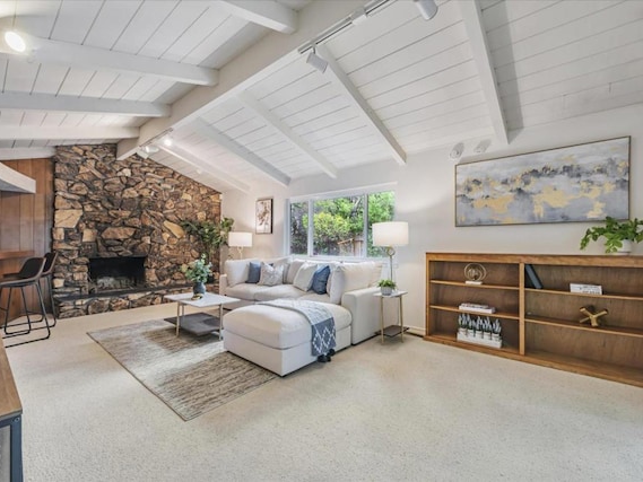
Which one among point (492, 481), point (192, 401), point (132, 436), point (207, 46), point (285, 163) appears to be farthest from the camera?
point (285, 163)

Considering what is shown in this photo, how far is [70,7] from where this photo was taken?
2183 mm

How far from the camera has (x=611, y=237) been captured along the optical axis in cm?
264

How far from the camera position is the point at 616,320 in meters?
2.89

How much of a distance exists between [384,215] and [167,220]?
4.35m

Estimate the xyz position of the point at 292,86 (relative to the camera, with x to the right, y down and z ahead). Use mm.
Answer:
(-303, -1629, 3486)

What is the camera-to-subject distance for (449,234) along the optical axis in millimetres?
3864

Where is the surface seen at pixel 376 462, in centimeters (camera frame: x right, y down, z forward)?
(30, 118, 175)

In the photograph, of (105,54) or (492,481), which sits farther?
(105,54)

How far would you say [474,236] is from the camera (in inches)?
144

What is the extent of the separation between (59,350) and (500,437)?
417 cm

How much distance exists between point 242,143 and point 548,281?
14.3ft

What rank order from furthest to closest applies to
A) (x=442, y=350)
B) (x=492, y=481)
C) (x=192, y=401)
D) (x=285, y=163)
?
(x=285, y=163) → (x=442, y=350) → (x=192, y=401) → (x=492, y=481)

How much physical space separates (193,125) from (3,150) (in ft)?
9.02

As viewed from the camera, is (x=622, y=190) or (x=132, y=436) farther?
(x=622, y=190)

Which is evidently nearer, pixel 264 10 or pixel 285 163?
pixel 264 10

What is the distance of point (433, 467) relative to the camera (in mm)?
1694

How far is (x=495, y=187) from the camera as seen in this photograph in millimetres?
3507

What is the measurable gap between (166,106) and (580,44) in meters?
4.27

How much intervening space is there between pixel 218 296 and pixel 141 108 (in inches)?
96.3

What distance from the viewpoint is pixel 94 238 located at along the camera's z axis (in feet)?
19.0

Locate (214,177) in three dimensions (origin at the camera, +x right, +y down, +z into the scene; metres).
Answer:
(-2.12, -1.26, 6.64)

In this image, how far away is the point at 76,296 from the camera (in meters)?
5.39
